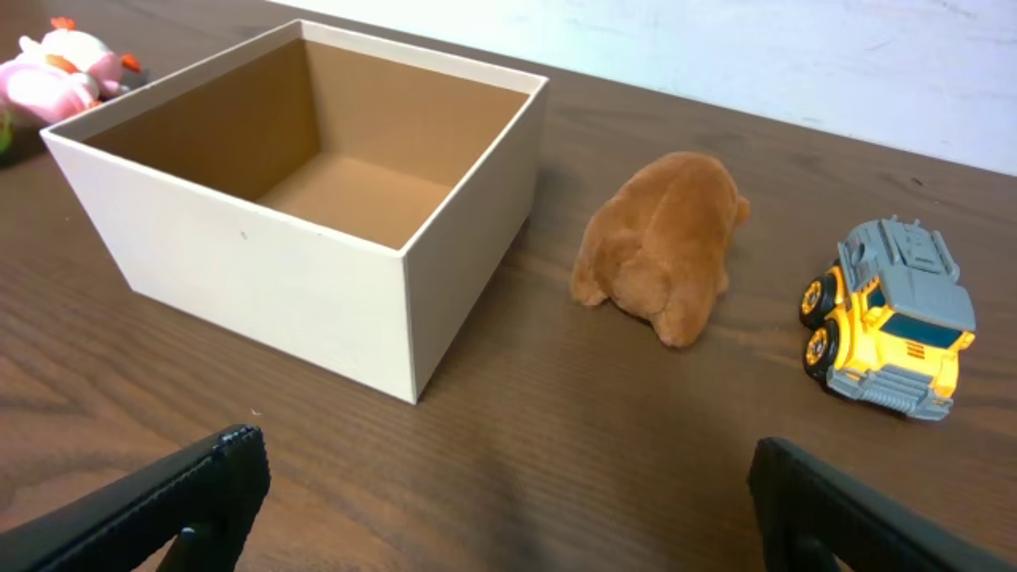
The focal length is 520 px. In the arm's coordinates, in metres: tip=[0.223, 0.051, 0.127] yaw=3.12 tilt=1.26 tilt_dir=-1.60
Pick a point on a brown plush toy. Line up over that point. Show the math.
Brown plush toy: pixel (661, 228)
Where the gripper would land: below the image
Error right in the image ~ 0.084 m
Error up in the image ~ 0.175 m
Image right, in the arm's axes = (cos(yaw), sin(yaw)) = (cos(3.12), sin(3.12)) = (-1.000, 0.022)
Image up, in the arm's axes = (-sin(yaw), cos(yaw)) = (-0.022, -1.000)
Move = error right * image right + error up * image up = 0.084 * (-1.000, 0.022) + 0.175 * (-0.022, -1.000) = (-0.088, -0.173) m
New position = tip + move = (0.223, 0.051) + (-0.088, -0.173) = (0.135, -0.122) m
Length of the move = sqrt((-0.088)**2 + (-0.173)**2) = 0.194 m
Already lined up (within 0.02 m)? 0.194 >= 0.02, so no
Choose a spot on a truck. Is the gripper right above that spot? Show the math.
Truck: pixel (887, 310)
Where the gripper would land: below the image
Error right in the image ~ 0.194 m
Error up in the image ~ 0.134 m
Image right, in the arm's axes = (cos(yaw), sin(yaw)) = (cos(3.12), sin(3.12)) = (-1.000, 0.022)
Image up, in the arm's axes = (-sin(yaw), cos(yaw)) = (-0.022, -1.000)
Move = error right * image right + error up * image up = 0.194 * (-1.000, 0.022) + 0.134 * (-0.022, -1.000) = (-0.197, -0.130) m
New position = tip + move = (0.223, 0.051) + (-0.197, -0.130) = (0.026, -0.079) m
Length of the move = sqrt((-0.197)**2 + (-0.130)**2) = 0.236 m
Lined up (within 0.02 m)? 0.236 >= 0.02, so no
